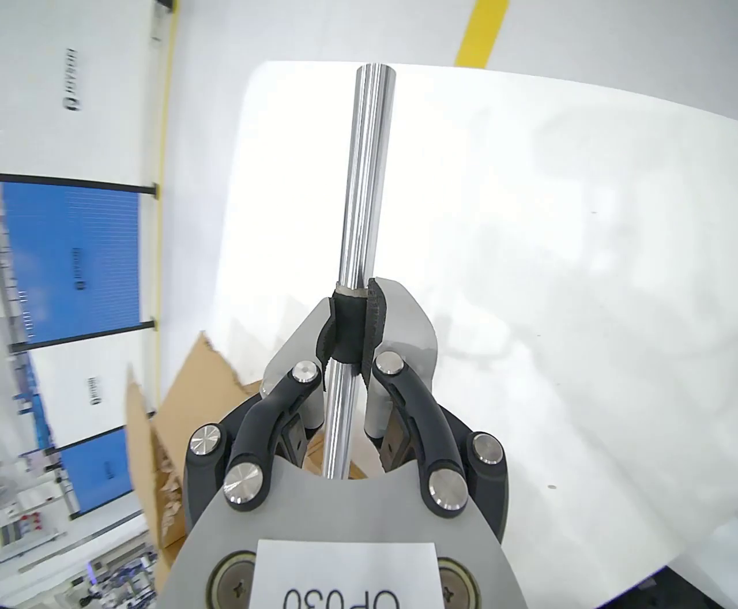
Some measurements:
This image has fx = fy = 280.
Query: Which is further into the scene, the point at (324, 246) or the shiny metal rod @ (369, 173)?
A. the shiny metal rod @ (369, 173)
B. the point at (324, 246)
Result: B
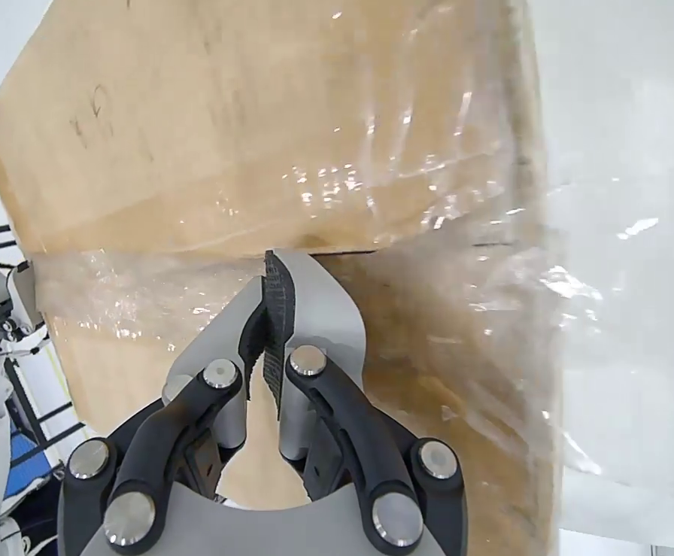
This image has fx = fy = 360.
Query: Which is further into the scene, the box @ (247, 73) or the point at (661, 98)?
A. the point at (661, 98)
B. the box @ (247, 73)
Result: A
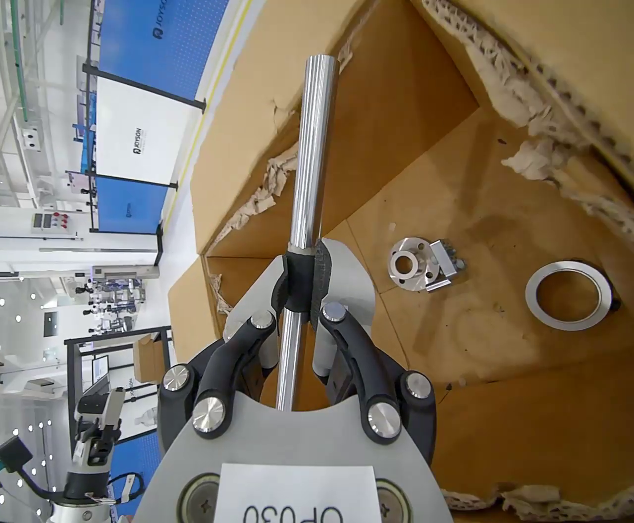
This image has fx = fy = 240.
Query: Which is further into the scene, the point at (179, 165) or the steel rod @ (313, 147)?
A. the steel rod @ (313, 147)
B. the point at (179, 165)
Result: B
